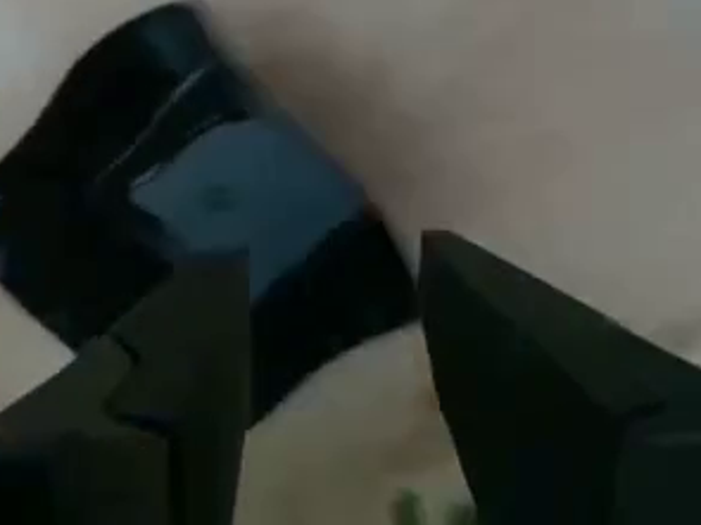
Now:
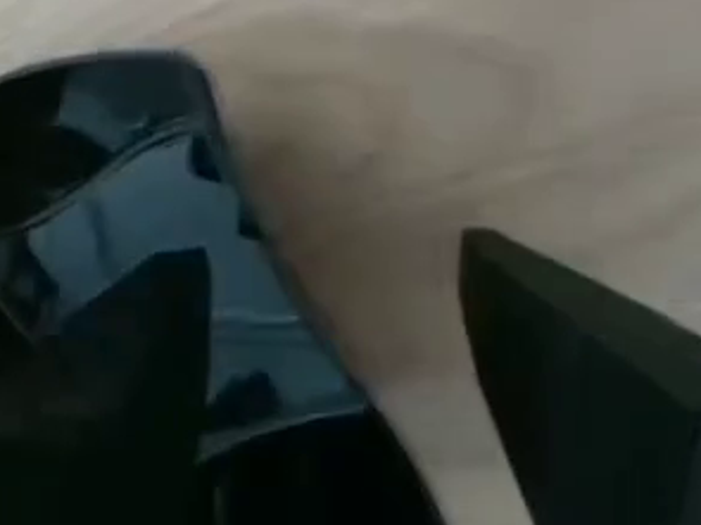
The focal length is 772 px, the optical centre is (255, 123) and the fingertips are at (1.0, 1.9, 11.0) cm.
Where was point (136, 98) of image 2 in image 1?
[182, 41]
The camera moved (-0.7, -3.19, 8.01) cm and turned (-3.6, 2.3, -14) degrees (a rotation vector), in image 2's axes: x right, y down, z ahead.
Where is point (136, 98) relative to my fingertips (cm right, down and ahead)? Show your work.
In image 1: (182, 41)
Lens distortion: small
Without the rotation = (182, 41) rotated by (3.6, -2.3, 14) degrees = (178, -28)
Disparity in y = -28 - 98 = -126 px
Pixels from centre = -28 - 123 = -151 px
Depth = (focal length * move down - pixels from centre * move ahead) / disparity = (772 * (-3.19) - (-151) * 8.01) / (-126) = (-2462.68 - (-1209.51)) / (-126) = -1253.17 / (-126) = 9.9 cm
Right of the camera = (x - centre x) * depth / focal length = (136 - 255) * 9.9 / 772 = -1.5 cm
Down from the camera = (y - centre y) * depth / focal length = (98 - 123) * 9.9 / 772 = -0.3 cm
Offset = (right, down, depth) - fingertips = (-1.5, -0.3, 9.9) - (1.0, 1.9, 11.0) = (-2.5, -2.2, -1.1) cm
Would closing now pinch that exact spot? no
